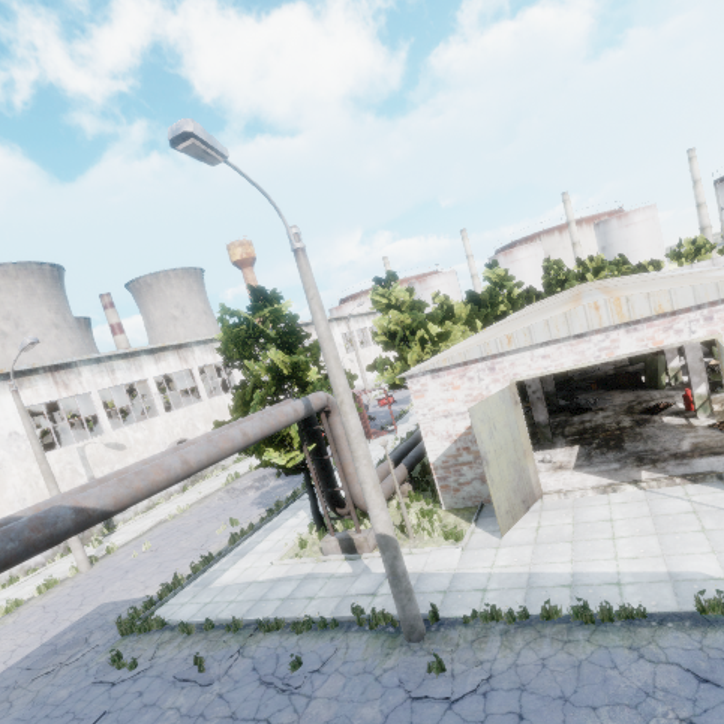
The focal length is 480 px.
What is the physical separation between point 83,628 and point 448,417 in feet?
45.8

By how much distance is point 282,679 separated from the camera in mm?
10046

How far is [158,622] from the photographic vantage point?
14.2 metres

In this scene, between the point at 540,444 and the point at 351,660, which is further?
the point at 540,444

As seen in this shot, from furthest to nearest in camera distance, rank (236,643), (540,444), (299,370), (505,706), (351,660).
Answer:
(540,444) → (299,370) → (236,643) → (351,660) → (505,706)

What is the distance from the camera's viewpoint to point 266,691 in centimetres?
983

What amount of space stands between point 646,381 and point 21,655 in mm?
27726

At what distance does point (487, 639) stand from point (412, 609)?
1.64 m

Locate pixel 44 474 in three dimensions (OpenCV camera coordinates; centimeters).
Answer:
(-1380, 505, 2181)

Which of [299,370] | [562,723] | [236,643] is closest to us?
[562,723]

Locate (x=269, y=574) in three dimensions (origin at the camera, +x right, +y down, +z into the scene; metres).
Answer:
(-3.03, 7.10, 15.61)

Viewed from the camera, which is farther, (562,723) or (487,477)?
(487,477)

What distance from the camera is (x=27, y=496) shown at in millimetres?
25152

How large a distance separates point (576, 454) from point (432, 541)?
23.5 ft

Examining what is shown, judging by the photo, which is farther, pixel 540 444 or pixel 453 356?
pixel 540 444

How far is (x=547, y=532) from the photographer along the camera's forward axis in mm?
12677

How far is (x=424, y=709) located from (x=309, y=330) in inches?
1808

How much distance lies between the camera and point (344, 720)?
27.3 ft

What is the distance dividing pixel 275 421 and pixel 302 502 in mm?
11214

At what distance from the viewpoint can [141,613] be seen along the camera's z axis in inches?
605

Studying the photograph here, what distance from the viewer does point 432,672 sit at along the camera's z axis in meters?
8.80

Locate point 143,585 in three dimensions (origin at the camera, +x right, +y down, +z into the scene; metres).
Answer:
(-8.18, 8.50, 18.14)

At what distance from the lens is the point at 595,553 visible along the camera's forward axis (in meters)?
11.0
